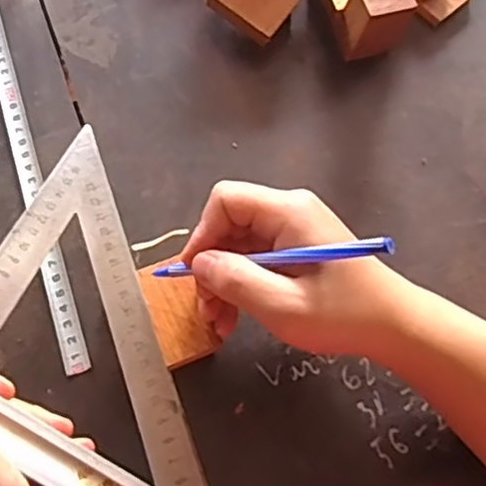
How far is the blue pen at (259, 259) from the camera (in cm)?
33.1
